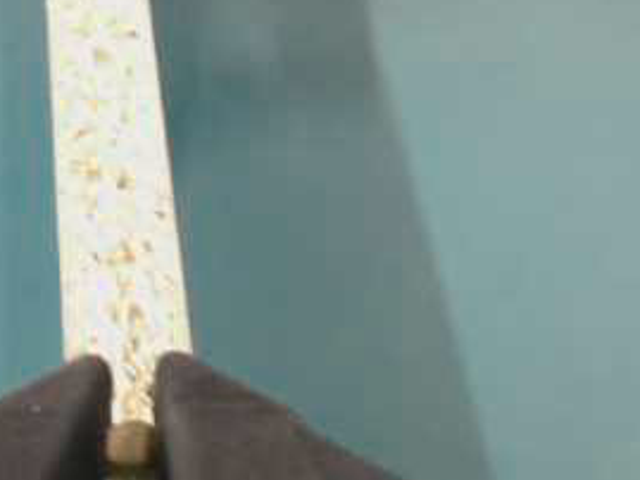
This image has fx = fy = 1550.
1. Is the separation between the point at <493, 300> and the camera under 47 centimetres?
Yes.
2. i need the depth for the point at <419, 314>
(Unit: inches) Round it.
10 inches.
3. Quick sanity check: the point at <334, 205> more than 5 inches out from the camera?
Yes.
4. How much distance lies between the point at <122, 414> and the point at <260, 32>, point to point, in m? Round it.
0.16 metres.
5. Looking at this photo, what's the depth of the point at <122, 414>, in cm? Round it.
14 centimetres.
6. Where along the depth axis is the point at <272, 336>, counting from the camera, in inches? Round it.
10 inches.
